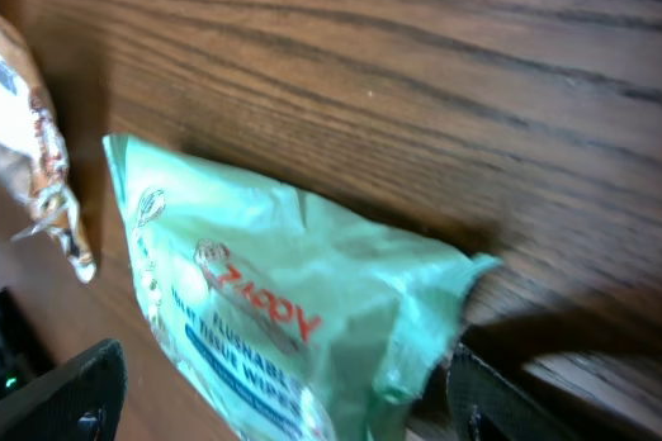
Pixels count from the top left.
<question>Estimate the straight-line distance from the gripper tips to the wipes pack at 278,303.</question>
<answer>1.4 cm.</answer>
